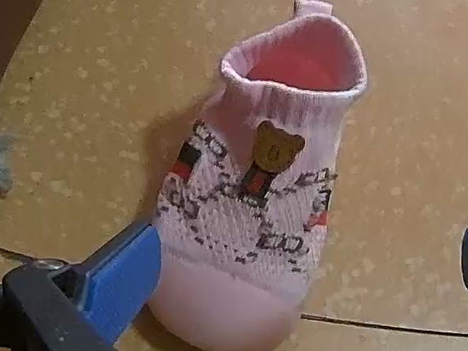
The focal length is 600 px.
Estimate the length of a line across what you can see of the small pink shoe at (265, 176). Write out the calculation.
Real size ~ 6.1 cm
Endpoints: (179, 153), (330, 194)
Size in the image = sqrt((330 - 179)**2 + (194 - 153)**2) = 156 px
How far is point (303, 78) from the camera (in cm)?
23.7
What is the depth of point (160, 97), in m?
0.278
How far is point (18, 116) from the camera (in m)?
0.251
